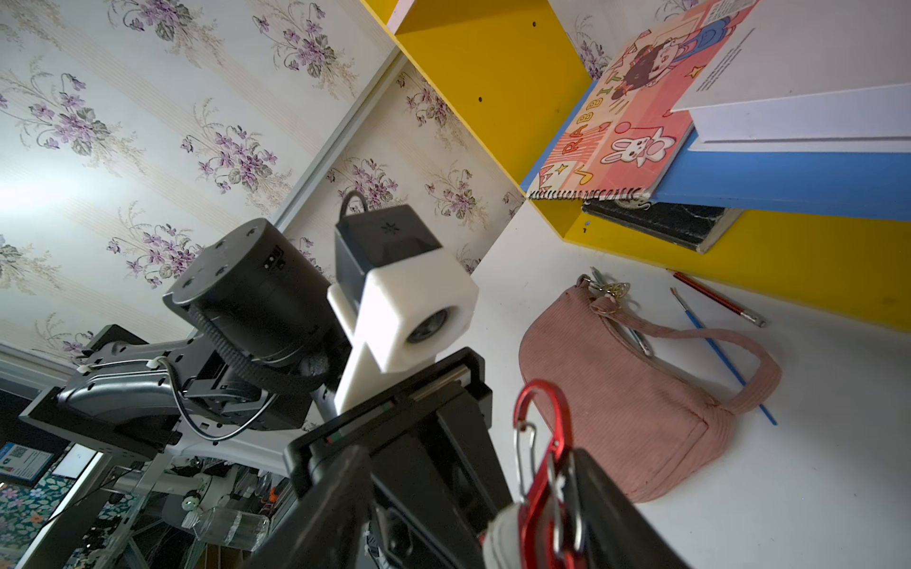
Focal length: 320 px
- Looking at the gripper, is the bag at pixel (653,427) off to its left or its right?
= right
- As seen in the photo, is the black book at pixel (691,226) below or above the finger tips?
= above
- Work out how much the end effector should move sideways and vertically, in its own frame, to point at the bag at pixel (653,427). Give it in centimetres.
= right by 19.6 / down by 18.0
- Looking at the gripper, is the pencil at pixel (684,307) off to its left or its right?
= right
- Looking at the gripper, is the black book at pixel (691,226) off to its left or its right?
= right
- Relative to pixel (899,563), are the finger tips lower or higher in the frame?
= higher
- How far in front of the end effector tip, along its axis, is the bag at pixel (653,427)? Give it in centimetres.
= 16.8
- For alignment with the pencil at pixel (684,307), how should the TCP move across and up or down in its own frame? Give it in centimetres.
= right by 26.2 / down by 10.2
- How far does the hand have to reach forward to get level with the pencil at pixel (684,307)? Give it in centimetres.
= 26.1
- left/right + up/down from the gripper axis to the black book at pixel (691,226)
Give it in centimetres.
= right by 27.9 / down by 2.8
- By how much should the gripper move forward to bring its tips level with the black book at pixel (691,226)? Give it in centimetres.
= 31.5
